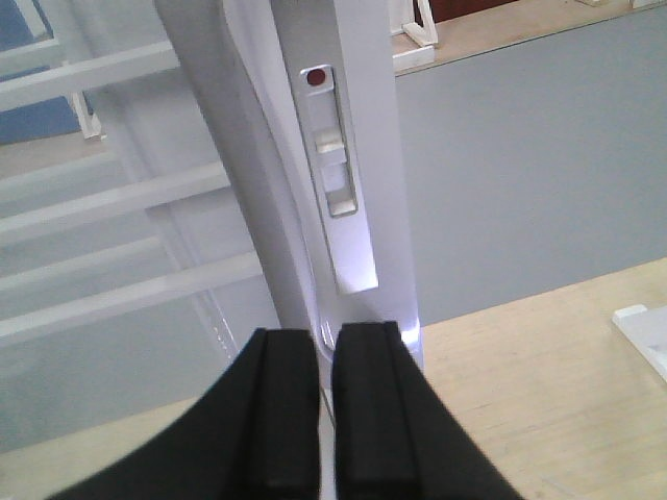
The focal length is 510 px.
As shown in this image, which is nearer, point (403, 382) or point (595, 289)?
point (403, 382)

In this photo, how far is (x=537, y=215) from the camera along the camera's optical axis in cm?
160.5

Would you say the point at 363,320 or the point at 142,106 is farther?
the point at 363,320

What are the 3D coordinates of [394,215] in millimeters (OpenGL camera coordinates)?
(43, 7, -309)

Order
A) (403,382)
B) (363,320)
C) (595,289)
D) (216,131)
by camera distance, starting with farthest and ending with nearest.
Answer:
(595,289), (363,320), (216,131), (403,382)

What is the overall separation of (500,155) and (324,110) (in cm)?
176.0

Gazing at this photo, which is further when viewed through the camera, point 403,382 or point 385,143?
point 385,143

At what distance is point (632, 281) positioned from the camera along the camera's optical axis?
4.325 ft

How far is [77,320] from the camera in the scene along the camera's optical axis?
325mm

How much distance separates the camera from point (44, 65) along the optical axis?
238 millimetres

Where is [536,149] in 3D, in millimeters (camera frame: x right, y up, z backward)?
(770, 280, -1874)

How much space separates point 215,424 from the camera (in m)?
0.08

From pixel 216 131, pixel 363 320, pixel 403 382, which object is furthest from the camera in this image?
pixel 363 320

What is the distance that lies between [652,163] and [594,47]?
0.98m

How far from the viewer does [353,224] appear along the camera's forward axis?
1.002ft

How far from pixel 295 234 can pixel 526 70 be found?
243.8 cm

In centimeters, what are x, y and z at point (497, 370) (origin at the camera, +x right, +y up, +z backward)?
(40.3, -33.3, -119.7)

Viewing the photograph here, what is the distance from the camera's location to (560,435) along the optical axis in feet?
3.47

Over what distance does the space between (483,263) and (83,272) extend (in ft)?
4.31

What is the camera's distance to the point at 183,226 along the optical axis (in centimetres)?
29.7

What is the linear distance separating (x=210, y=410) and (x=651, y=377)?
1300 mm

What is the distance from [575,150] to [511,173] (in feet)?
0.82

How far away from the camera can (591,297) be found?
1.31 m
